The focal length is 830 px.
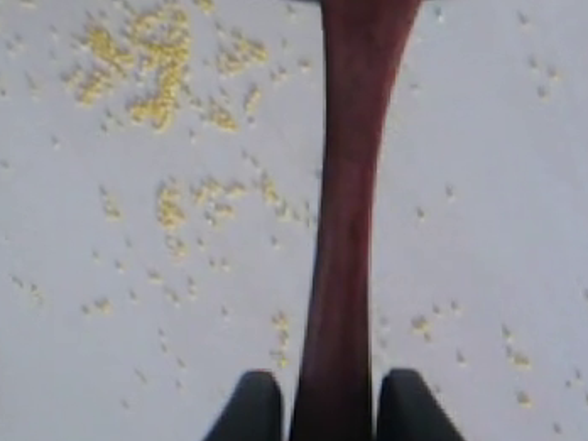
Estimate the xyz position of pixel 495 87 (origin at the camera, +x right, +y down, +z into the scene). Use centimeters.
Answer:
(4.9, -3.2, 20.0)

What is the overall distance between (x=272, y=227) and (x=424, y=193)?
0.139 ft

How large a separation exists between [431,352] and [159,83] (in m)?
0.10

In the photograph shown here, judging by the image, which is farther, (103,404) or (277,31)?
(103,404)

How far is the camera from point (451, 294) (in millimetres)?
214

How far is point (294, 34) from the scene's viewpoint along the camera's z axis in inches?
8.32

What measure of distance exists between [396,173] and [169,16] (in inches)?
2.85

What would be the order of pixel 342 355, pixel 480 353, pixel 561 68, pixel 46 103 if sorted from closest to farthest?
pixel 342 355 < pixel 561 68 < pixel 480 353 < pixel 46 103

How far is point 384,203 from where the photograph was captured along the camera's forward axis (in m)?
0.21

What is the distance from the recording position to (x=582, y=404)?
0.21 metres

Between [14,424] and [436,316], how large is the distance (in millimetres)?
138

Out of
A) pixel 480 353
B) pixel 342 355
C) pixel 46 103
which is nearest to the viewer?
pixel 342 355

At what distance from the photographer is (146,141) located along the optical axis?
9.06 inches

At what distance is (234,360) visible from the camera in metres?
0.24

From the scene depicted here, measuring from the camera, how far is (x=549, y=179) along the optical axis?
0.657 feet

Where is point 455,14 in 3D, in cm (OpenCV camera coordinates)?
(3.9, -5.0, 19.9)

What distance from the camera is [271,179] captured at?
0.22 metres

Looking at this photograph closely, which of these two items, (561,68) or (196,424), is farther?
(196,424)

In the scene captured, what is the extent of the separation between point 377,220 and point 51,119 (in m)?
0.10

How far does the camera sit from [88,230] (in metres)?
0.24

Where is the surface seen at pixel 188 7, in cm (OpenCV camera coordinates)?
(-2.7, -5.5, 21.8)
